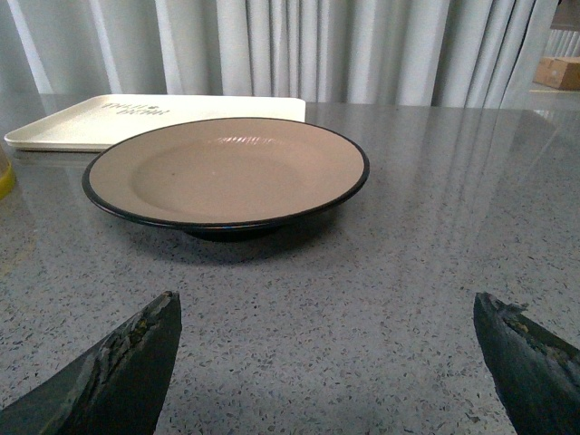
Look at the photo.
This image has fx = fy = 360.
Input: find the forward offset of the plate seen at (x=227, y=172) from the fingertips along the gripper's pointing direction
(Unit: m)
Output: Approximately 0.250 m.
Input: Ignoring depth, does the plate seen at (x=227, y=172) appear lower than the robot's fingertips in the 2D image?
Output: No.
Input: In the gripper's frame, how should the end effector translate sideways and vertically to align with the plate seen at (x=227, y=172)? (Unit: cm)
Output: You'd move 6.9 cm left and 6.4 cm down.
